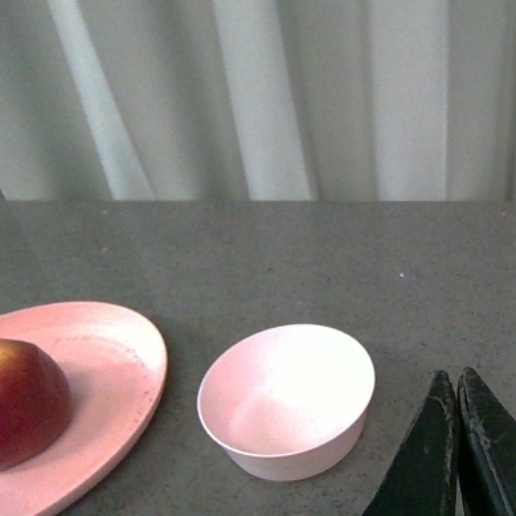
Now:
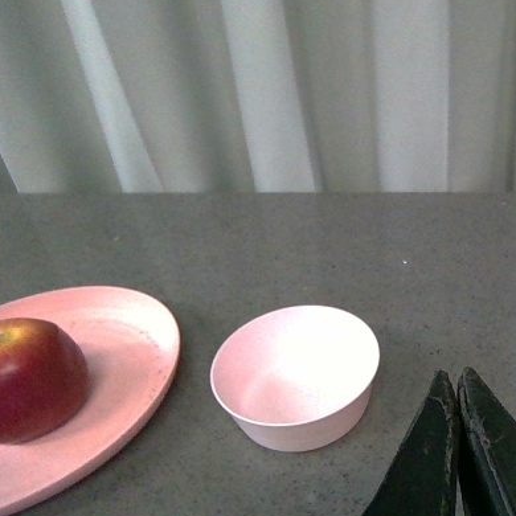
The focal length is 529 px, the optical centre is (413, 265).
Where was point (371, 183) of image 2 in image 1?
[367, 191]
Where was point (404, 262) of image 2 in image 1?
[401, 275]
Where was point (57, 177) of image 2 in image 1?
[45, 185]
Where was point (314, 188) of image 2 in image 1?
[309, 196]
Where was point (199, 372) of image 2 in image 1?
[187, 393]
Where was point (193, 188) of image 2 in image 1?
[185, 196]
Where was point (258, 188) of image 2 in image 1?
[252, 196]
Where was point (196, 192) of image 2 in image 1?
[188, 200]
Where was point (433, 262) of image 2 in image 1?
[431, 275]
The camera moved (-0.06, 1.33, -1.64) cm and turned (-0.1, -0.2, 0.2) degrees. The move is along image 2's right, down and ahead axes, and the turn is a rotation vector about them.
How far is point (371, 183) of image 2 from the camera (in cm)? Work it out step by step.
Match in image 1: (367, 191)
Lens distortion: small
Corrected for the turn = (367, 191) rotated by (0.1, 0.2, -0.2) degrees = (369, 190)
Shift in y = 190 - 183 = 7 px, too small to triangulate
Estimated depth ≈ 72.5 cm
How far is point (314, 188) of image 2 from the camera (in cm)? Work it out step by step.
Match in image 1: (309, 196)
Lens distortion: small
Corrected for the turn = (309, 196) rotated by (0.1, 0.2, -0.2) degrees = (311, 195)
Shift in y = 195 - 188 = 7 px, too small to triangulate
Estimated depth ≈ 71.7 cm
